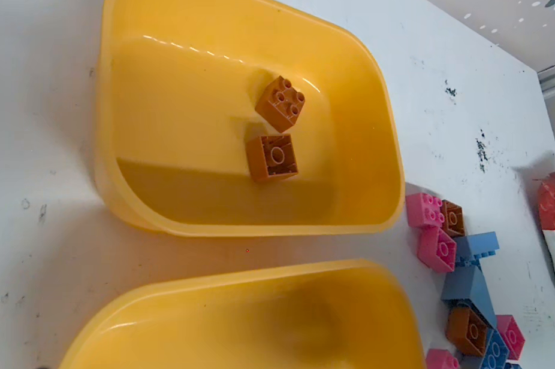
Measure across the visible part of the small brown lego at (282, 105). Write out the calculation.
True span ≈ 3.5 cm
Edge pixels: (264, 89), (297, 118)
Apparent span = √((297 − 264)² + (118 − 89)²) = 44 px
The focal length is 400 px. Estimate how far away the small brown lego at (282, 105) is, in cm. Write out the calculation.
Depth = focal length × true span / apparent span = 400 × 3.5 / 44 = 31.8 cm
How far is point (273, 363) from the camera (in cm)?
28.7
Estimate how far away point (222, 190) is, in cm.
30.5
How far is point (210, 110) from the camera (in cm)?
31.9
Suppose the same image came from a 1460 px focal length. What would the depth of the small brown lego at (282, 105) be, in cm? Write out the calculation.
Depth = focal length × true span / apparent span = 1460 × 3.5 / 44 = 116.1 cm
